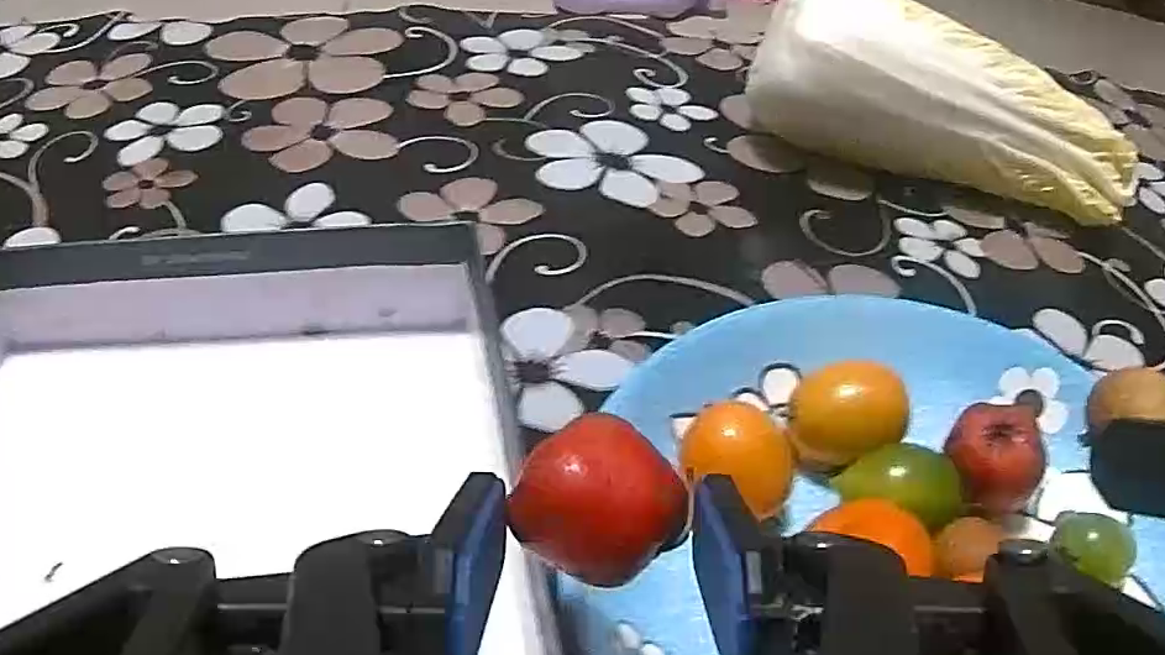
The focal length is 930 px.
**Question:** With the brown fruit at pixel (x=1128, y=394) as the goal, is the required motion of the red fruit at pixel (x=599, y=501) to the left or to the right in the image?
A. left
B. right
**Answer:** B

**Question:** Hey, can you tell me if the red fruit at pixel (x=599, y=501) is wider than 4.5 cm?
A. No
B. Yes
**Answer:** A

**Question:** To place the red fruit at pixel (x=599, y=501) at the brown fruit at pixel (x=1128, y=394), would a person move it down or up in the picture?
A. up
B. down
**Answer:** A

